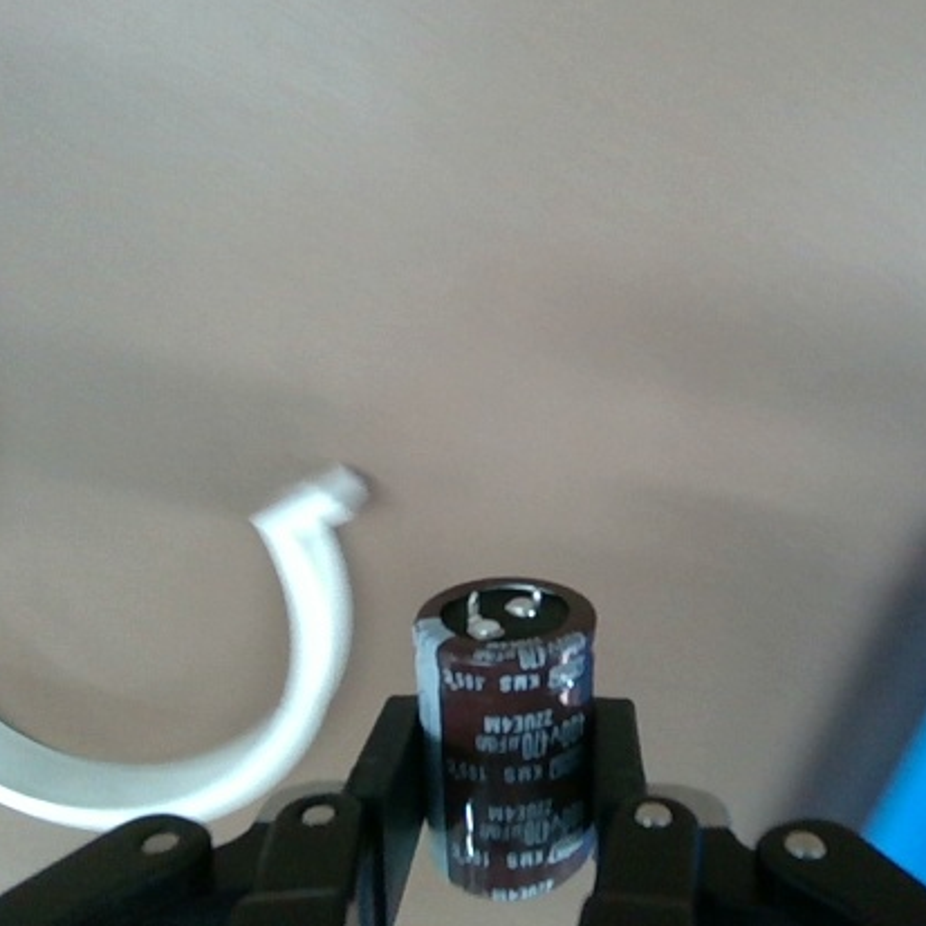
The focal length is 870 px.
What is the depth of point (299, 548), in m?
0.274
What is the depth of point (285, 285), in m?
0.272
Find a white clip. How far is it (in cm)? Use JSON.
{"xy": [315, 637], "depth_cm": 28.7}
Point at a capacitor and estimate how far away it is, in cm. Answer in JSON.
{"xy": [507, 736], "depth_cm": 13.7}
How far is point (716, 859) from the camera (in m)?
0.115
